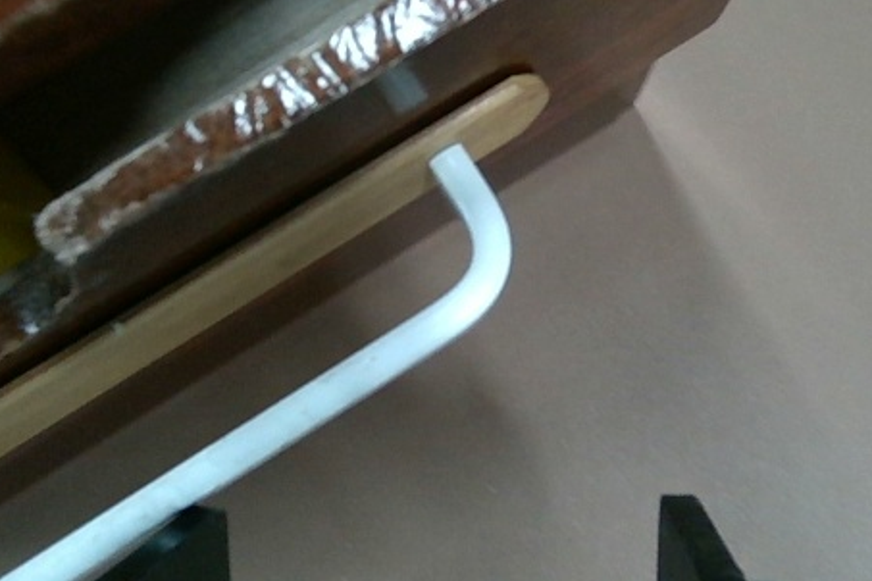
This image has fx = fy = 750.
In the wrist camera's image, what's the vertical gap between the light wooden strip and the gripper's pointing direction?
A. down by 4.3 cm
B. up by 4.3 cm

B

Operator check: the light wooden strip left or right of TCP?
A. right
B. left

B

how far is the white handle off the gripper centerline, left or right?

Right by 0.2 cm

Is moving up or moving down in the wrist cam view what aims the gripper at the white handle?
A. down
B. up

B

